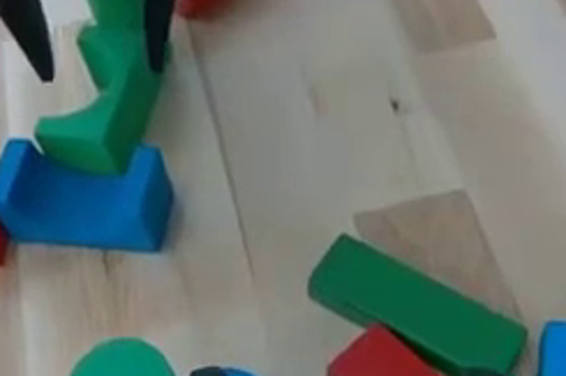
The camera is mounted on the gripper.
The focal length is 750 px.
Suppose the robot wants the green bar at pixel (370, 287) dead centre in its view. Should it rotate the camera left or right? right
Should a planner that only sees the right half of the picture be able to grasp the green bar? yes
